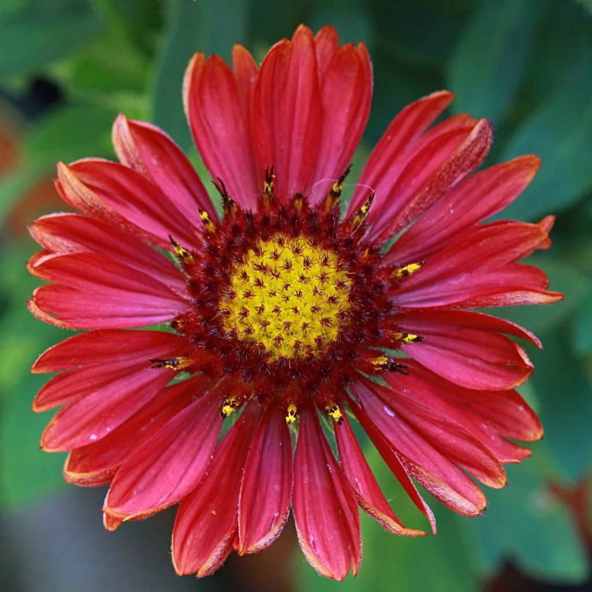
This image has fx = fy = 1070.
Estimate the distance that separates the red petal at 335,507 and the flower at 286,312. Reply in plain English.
Around 2.7 cm, point to point.
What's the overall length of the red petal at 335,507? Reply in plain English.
2.2 cm.
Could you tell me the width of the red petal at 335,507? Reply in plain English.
0.8 cm wide.
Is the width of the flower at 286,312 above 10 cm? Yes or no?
no
